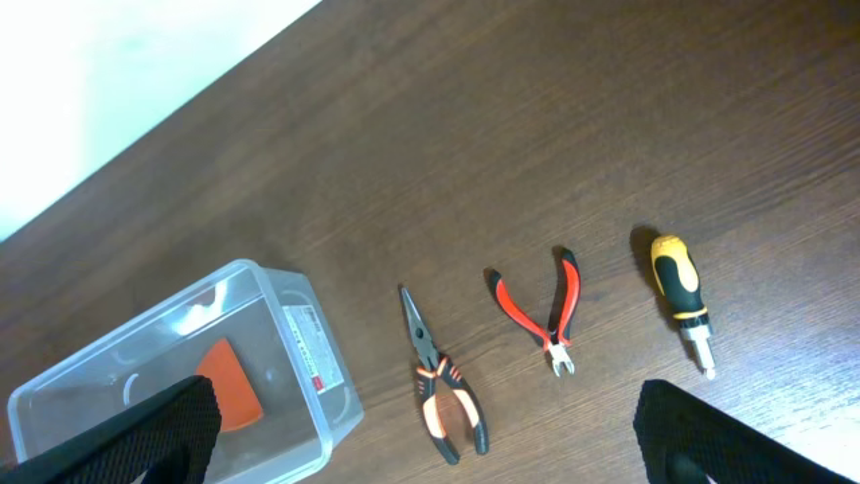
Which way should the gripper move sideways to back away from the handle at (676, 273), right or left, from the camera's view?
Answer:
Left
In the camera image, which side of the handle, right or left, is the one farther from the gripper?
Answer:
Right
